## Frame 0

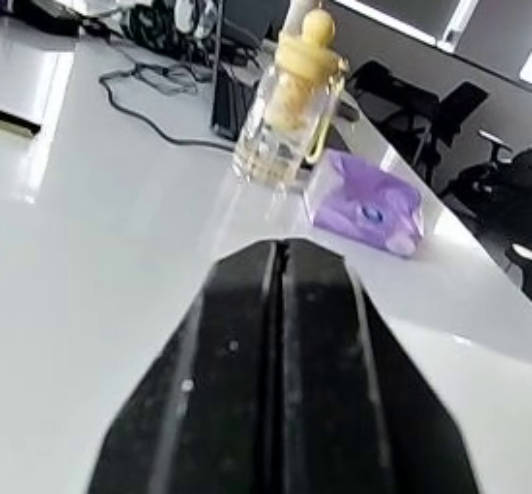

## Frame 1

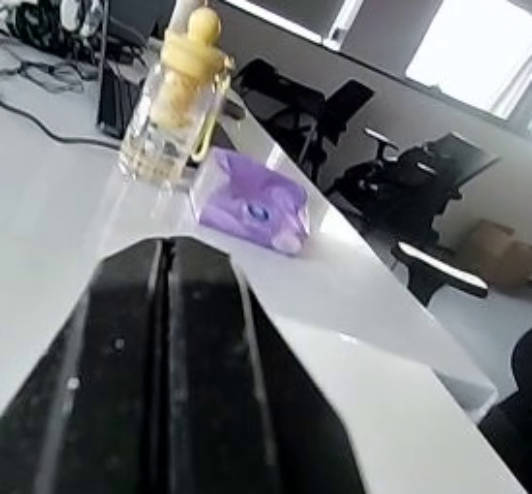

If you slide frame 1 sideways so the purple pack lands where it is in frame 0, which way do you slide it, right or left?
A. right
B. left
A. right
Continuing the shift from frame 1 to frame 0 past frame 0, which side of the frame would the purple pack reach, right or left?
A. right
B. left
A. right
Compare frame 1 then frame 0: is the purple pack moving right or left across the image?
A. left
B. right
B. right
